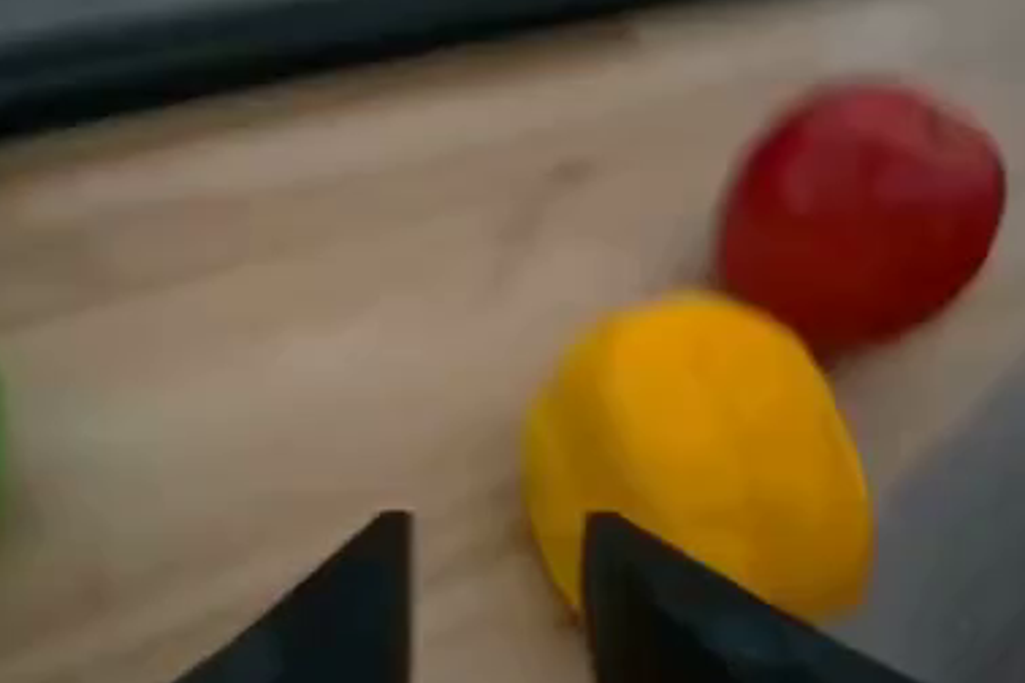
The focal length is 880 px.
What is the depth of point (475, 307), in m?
0.30
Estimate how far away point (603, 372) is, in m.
0.21
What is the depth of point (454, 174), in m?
0.33
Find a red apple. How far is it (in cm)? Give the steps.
Pixel: (860, 204)
Edge pixels: (756, 140), (962, 291)
Size in the image = √((962 - 756)² + (291 - 140)²) = 255 px
Real size ≈ 7.7 cm
Depth = focal length · real size / size in the image = 880 · 7.7 / 255 = 26.6 cm
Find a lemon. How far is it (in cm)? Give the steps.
Pixel: (700, 453)
Edge pixels: (521, 456), (860, 456)
Size in the image = 860 - 521 = 339 px
Real size ≈ 8.3 cm
Depth = focal length · real size / size in the image = 880 · 8.3 / 339 = 21.5 cm
